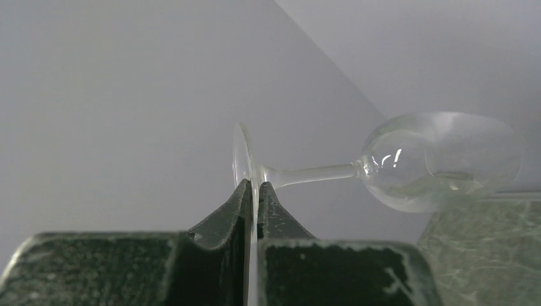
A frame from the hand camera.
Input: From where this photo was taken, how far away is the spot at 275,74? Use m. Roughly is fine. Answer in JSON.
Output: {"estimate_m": 0.71}
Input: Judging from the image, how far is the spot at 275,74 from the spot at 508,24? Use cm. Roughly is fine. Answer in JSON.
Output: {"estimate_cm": 46}
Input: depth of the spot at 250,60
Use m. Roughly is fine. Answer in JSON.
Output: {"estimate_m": 0.70}
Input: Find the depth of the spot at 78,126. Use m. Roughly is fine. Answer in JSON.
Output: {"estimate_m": 0.57}
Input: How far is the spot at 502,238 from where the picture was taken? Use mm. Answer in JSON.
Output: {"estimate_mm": 576}
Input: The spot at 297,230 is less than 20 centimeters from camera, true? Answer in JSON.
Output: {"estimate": true}
